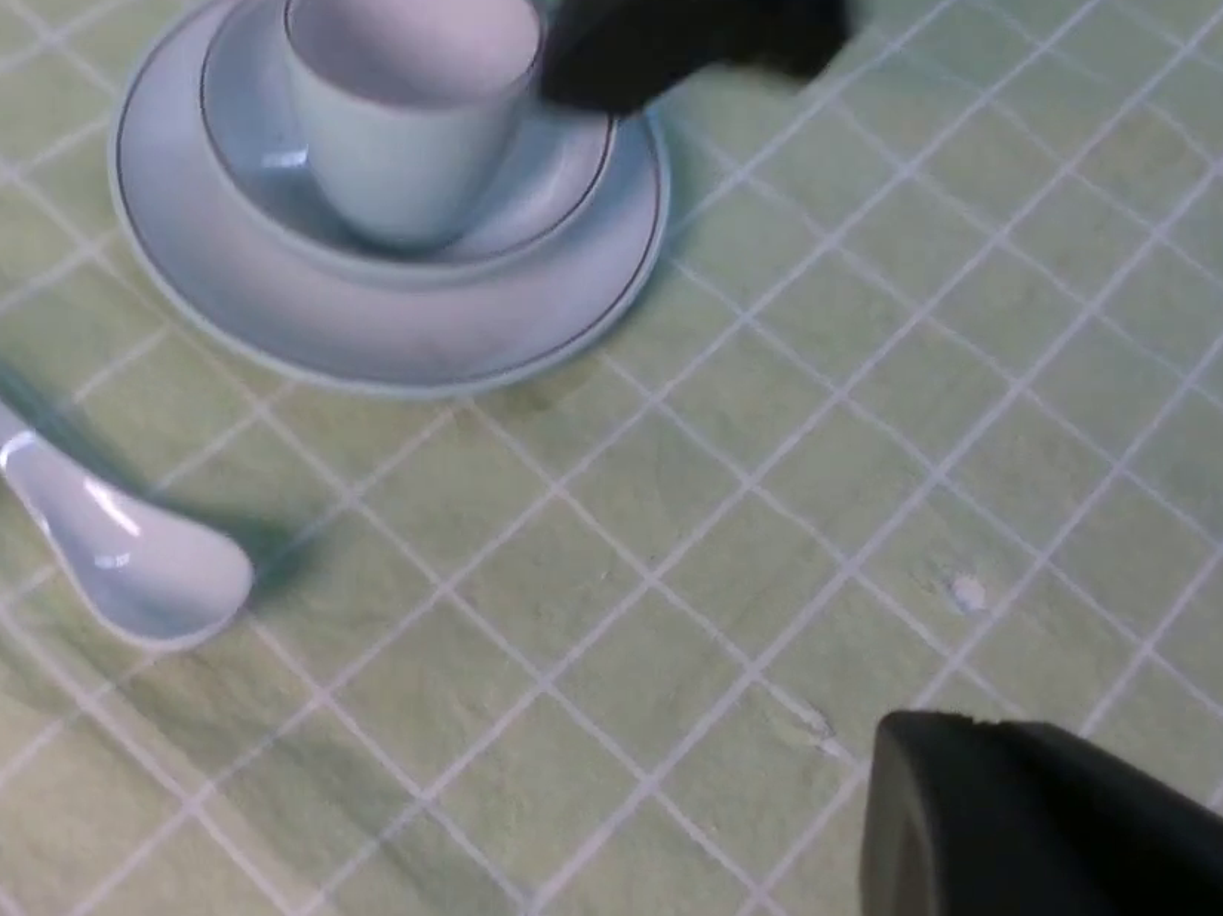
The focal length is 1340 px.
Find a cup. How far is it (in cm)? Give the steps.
Position in the image: (411, 22)
Endpoints: (286, 60), (517, 125)
Span in pixels = sqrt((517 - 286)**2 + (125 - 60)**2) = 240 px
Physical span ~ 6.5 cm
Depth = focal length * physical span / span in pixels = 1340 * 6.5 / 240 = 36.3 cm
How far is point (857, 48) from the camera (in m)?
0.510
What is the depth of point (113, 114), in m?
0.428
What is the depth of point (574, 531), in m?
0.400
